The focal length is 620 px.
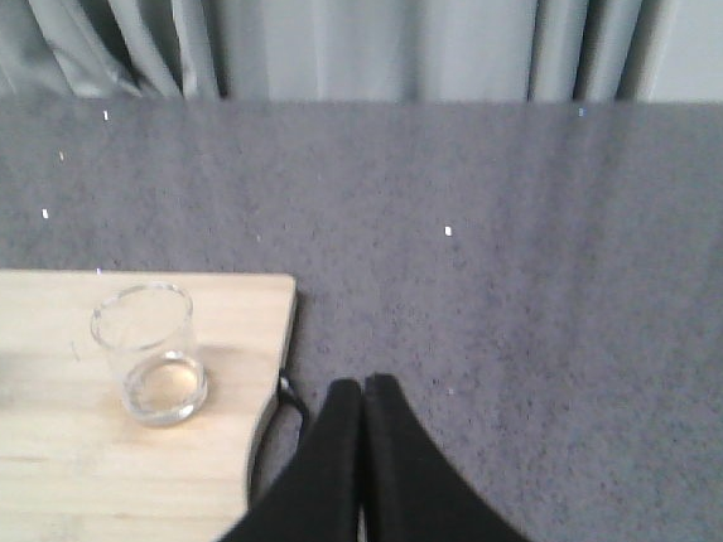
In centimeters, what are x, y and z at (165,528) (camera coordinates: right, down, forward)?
(-8.9, 11.8, 29.0)

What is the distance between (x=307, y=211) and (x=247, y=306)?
0.145 metres

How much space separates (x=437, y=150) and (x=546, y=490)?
1.209 feet

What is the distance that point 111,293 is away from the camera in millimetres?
421

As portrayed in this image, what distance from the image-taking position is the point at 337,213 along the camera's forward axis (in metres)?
0.524

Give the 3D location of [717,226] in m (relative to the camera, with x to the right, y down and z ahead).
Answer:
(0.287, -0.036, 0.498)

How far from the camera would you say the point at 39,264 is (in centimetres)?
47.7

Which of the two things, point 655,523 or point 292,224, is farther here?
point 292,224

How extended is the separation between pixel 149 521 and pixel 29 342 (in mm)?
160

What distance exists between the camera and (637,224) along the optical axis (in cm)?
50.2

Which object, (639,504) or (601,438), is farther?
(601,438)

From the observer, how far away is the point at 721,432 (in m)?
0.345

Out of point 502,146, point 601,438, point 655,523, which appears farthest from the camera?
point 502,146

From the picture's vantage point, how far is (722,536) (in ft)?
0.982

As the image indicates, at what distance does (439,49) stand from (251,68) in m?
0.215

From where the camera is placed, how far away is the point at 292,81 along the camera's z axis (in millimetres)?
705

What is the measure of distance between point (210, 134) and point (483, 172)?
0.283m

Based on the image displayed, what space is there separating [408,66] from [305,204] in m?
0.242

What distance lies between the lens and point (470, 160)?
0.590 meters

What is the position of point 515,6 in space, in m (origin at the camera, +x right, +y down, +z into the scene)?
(0.156, -0.268, 0.621)

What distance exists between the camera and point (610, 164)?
57.8 cm

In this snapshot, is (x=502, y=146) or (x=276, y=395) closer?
(x=276, y=395)

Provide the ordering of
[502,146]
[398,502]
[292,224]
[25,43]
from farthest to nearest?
[25,43], [502,146], [292,224], [398,502]
